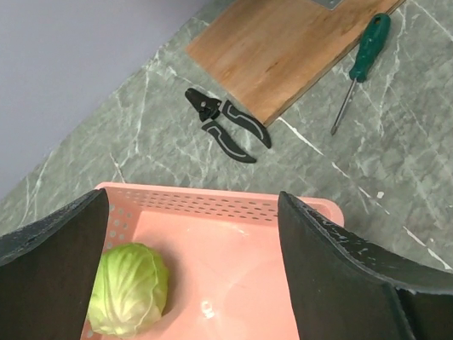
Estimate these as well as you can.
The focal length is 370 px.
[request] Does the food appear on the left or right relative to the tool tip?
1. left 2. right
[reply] 1.
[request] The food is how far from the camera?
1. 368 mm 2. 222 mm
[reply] 1.
